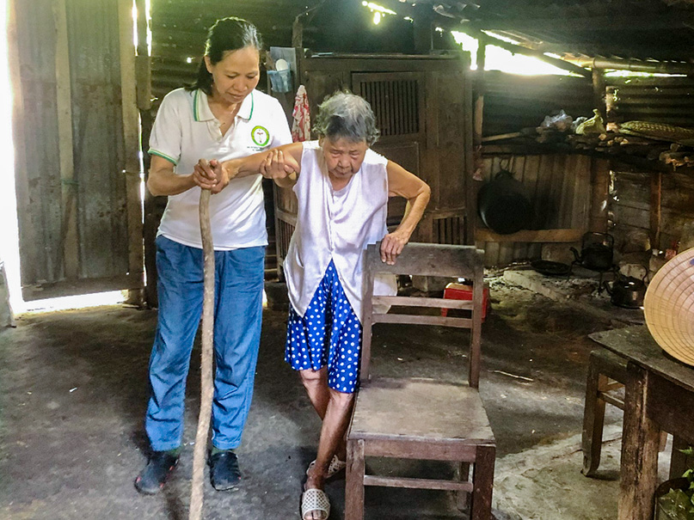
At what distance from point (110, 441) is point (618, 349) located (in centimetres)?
281

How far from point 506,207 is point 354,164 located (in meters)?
5.10

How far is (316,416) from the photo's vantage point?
430 centimetres

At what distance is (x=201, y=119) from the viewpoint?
3108 mm

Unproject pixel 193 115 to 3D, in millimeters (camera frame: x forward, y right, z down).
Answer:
(3111, -679, -638)

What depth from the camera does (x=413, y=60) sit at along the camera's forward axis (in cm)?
631

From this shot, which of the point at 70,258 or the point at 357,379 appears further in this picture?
the point at 70,258

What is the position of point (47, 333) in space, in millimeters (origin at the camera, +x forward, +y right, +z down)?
(5800, -2449, 606)

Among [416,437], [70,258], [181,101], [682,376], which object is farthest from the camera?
[70,258]

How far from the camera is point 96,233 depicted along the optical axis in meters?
6.46

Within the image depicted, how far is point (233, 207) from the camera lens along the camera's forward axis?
3222mm

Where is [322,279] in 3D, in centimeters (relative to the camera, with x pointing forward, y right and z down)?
(308, -11, 9)

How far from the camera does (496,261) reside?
830 cm

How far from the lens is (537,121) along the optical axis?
780 centimetres

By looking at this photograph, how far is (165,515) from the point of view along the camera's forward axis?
127 inches

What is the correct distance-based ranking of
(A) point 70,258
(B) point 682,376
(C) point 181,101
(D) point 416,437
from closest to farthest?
(B) point 682,376 < (D) point 416,437 < (C) point 181,101 < (A) point 70,258

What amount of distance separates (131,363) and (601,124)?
4844mm

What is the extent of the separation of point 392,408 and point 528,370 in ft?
8.34

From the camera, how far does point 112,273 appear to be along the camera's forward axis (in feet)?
21.7

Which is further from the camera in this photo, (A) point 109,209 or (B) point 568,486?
(A) point 109,209

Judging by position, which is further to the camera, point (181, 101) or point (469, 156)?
point (469, 156)

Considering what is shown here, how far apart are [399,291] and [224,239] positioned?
12.1 feet

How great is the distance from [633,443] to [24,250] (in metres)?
5.45
